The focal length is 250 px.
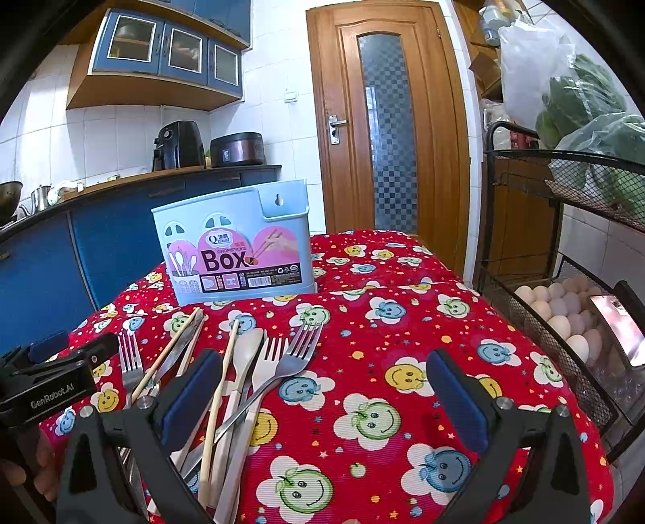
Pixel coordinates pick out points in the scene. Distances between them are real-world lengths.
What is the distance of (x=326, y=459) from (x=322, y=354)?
0.306ft

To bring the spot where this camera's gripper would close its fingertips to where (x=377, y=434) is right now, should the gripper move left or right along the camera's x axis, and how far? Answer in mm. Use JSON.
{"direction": "right", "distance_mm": 30}

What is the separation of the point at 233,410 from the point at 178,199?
33.40 inches

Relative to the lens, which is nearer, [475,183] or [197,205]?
[197,205]

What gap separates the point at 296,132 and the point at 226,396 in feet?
4.99

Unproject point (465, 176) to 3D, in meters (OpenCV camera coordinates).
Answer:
(0.805, -0.585, 1.144)

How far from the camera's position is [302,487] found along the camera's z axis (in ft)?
0.30

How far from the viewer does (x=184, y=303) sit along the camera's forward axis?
0.29 m

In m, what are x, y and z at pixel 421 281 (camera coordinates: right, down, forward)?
(0.130, 0.002, 0.310)

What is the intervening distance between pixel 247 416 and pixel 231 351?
0.07 meters

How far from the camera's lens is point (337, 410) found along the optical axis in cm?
13.9

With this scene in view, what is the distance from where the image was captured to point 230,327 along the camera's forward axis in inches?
9.28

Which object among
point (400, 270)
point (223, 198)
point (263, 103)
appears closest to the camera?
point (223, 198)

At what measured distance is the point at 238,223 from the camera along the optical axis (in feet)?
0.81

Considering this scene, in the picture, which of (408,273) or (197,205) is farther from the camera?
(408,273)

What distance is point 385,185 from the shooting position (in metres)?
1.31

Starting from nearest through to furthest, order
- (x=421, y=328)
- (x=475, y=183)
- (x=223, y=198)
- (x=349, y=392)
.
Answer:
(x=349, y=392) → (x=421, y=328) → (x=223, y=198) → (x=475, y=183)

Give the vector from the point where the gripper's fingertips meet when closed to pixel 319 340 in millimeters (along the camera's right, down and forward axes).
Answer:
(-5, 16, 79)

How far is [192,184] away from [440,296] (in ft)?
3.01

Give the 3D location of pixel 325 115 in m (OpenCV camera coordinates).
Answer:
(0.009, -0.955, 1.201)

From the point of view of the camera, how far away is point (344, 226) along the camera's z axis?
4.796 feet

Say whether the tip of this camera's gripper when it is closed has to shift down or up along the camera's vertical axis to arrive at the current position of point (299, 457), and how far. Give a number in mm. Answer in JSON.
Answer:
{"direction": "down", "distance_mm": 61}

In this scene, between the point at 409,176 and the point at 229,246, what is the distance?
1.28 m

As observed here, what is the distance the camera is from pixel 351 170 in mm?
1311

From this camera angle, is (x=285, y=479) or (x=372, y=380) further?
(x=372, y=380)

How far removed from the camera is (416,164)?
3.966ft

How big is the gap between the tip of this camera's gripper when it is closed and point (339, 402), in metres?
0.04
